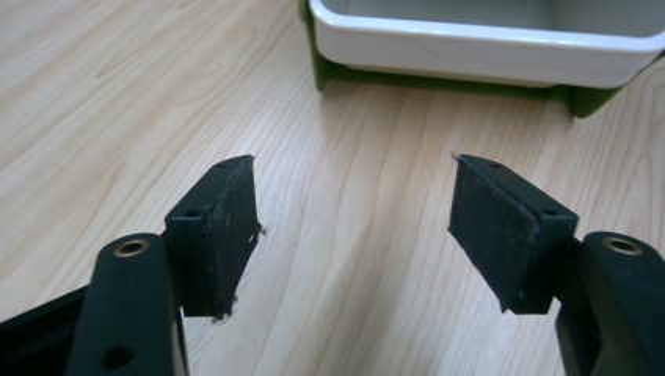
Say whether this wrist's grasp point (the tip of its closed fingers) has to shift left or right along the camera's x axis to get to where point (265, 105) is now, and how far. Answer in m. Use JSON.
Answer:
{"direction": "left", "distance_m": 0.050}

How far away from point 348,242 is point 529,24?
0.19m

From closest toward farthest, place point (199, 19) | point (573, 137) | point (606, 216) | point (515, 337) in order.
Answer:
point (515, 337), point (606, 216), point (573, 137), point (199, 19)

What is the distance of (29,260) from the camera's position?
6.42 inches

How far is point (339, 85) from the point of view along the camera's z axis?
0.21 m

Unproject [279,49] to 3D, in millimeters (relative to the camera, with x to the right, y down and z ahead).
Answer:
(-35, -93, 226)

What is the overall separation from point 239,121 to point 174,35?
0.315 ft

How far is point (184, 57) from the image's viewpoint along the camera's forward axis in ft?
0.74

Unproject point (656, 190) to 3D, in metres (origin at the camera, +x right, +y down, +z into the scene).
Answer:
(0.163, 0.001, 0.170)

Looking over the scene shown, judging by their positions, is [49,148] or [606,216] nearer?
[606,216]

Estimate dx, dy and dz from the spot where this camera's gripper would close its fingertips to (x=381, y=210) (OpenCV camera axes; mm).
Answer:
(15, 9, 58)

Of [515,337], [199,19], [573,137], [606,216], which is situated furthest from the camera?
[199,19]

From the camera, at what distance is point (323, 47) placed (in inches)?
5.83

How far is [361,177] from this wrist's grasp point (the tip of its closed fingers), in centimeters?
6.8

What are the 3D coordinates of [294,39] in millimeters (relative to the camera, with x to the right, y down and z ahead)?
(-26, -101, 230)

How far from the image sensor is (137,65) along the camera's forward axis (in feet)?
0.74

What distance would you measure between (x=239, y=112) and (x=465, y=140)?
5.15 inches

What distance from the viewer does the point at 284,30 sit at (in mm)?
235

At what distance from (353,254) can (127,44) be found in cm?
21.4

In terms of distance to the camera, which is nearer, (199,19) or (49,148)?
(49,148)

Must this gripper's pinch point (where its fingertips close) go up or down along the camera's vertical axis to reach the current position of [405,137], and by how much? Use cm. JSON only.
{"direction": "up", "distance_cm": 3.0}

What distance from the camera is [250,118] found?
20.0cm

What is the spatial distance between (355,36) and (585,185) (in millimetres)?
138

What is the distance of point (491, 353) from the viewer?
0.455 feet

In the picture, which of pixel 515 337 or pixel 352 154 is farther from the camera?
pixel 352 154

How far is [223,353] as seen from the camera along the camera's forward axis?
0.14m

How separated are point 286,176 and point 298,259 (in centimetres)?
4.6
